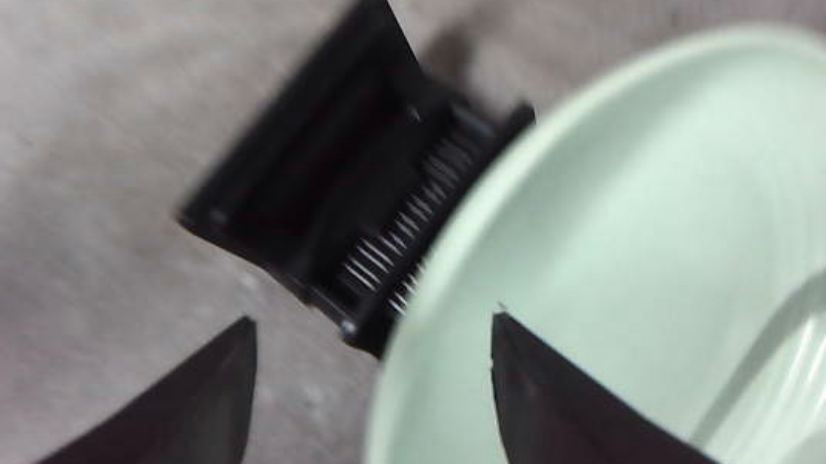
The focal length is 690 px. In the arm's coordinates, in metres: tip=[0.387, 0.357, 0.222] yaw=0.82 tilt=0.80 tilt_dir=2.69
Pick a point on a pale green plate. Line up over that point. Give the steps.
Pale green plate: at (660, 228)
Going straight down, the gripper lands at: (404, 355)
Gap right in the image ≈ 0.060 m
Gap up in the image ≈ 0.042 m
Image right, in the arm's axes = (cos(yaw), sin(yaw)) = (cos(0.82), sin(0.82)) = (0.682, 0.731)
Image up, in the arm's axes = (-sin(yaw), cos(yaw)) = (-0.731, 0.682)
Move = gap right * image right + gap up * image up = 0.060 * (0.682, 0.731) + 0.042 * (-0.731, 0.682) = (0.010, 0.073) m
New position = tip + move = (0.387, 0.357) + (0.010, 0.073) = (0.397, 0.430) m
Distance to move = sqrt(0.010^2 + 0.073^2) = 0.074 m
Lined up before the move (within 0.02 m)? 0.074 >= 0.02, so no
